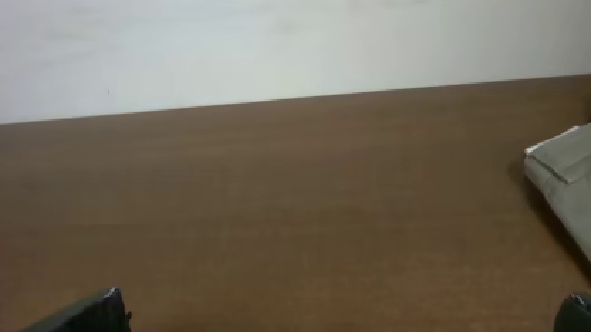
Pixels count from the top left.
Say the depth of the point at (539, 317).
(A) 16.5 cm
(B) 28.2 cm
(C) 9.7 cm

(B)

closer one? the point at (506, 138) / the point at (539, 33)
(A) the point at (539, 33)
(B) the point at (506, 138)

(B)

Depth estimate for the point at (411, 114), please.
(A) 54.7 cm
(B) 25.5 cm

(A)

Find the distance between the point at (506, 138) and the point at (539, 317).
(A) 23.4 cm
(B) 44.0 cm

(A)

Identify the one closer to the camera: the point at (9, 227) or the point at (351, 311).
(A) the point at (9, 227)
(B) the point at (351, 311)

(B)

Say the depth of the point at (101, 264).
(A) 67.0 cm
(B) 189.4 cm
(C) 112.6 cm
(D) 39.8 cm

(D)

